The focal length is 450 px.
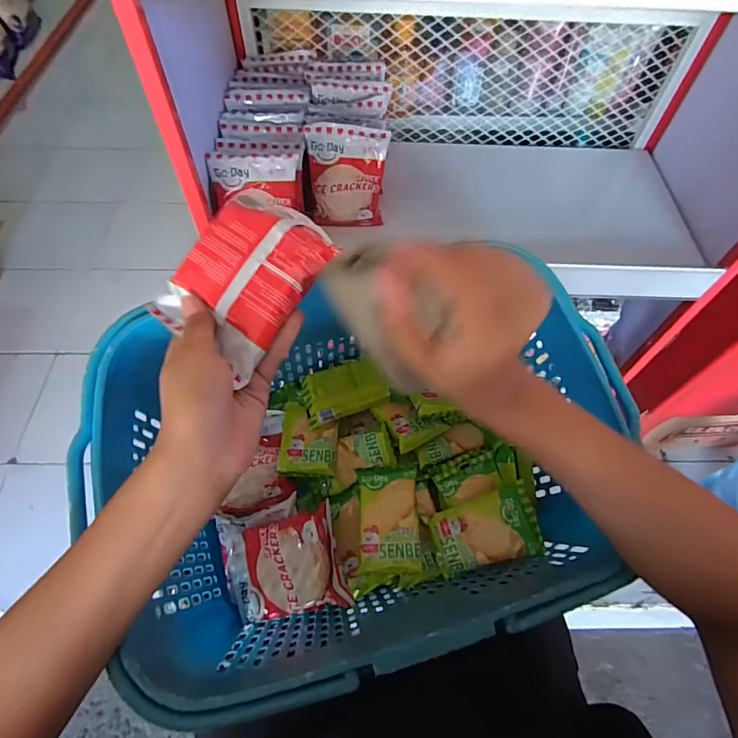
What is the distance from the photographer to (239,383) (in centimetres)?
27.7

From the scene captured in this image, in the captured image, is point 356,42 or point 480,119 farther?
point 480,119

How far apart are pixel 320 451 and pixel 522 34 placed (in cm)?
57.6

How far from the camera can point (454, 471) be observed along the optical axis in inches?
16.77

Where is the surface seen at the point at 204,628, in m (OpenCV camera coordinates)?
(-0.131, 0.206, 0.351)

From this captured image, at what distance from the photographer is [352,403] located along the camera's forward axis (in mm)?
454

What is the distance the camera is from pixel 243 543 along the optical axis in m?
0.403

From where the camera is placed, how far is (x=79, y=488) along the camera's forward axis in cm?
29.5

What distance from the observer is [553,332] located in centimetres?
38.9

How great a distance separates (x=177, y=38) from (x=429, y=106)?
330 millimetres

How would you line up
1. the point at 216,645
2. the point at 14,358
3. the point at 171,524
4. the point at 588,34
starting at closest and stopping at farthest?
the point at 171,524 → the point at 216,645 → the point at 588,34 → the point at 14,358

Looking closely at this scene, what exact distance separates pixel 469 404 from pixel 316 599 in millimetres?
228

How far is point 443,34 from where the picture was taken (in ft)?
1.898

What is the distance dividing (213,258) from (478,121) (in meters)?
0.535

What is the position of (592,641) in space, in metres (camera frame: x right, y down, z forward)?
(0.492, 0.600, 0.972)

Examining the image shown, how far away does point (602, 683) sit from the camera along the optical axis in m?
0.944

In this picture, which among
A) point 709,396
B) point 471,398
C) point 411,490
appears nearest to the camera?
point 471,398

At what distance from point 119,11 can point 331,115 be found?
256mm

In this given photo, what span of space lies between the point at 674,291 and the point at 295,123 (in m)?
0.499

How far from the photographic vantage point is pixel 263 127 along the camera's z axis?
20.45 inches

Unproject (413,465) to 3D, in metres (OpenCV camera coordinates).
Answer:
(0.043, 0.094, 0.431)

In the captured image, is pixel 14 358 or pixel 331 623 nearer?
pixel 331 623
